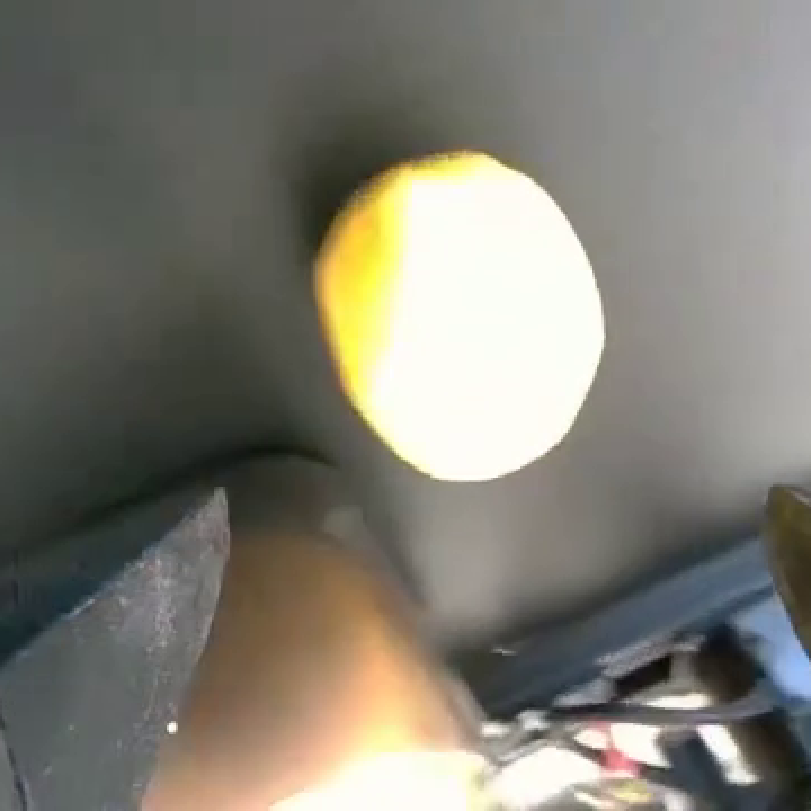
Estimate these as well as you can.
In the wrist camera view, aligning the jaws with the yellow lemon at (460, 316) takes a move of 0 in to the left and 1 in up.
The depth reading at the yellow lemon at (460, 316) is 5 in.
